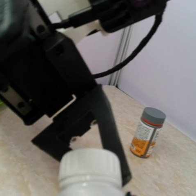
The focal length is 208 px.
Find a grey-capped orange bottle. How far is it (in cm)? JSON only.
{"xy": [146, 132], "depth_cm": 43.7}
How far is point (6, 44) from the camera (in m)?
0.04
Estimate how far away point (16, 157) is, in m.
0.37
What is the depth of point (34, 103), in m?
0.16
